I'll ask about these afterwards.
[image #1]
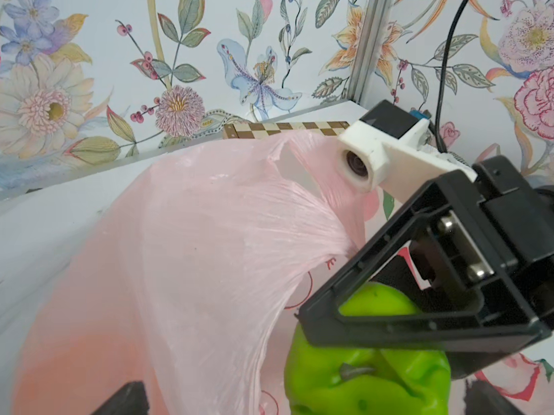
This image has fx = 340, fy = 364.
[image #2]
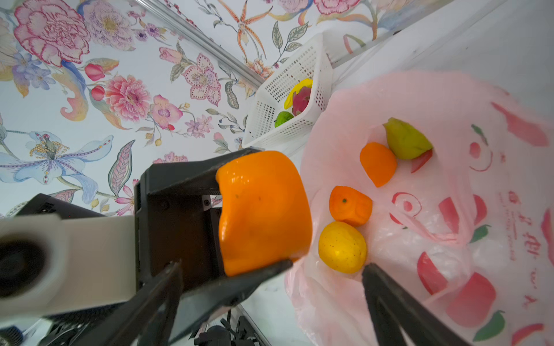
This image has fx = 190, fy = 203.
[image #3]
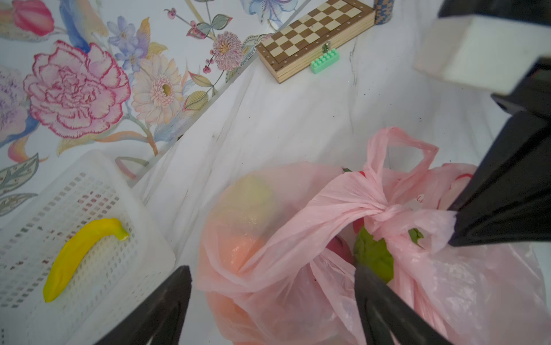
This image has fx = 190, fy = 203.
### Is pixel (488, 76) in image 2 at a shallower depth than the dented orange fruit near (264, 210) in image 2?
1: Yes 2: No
2

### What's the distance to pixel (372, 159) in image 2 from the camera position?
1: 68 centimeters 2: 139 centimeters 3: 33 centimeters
3

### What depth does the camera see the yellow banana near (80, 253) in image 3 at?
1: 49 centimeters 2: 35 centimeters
2

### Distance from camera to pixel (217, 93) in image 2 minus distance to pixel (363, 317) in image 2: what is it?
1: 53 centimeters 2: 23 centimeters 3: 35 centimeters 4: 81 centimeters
1

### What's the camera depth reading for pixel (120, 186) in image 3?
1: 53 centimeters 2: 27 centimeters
2

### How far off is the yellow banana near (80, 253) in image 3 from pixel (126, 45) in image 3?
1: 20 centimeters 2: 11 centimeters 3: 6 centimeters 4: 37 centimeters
4

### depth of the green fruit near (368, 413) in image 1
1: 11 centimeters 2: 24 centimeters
1

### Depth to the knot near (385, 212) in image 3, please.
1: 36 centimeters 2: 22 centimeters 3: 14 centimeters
3

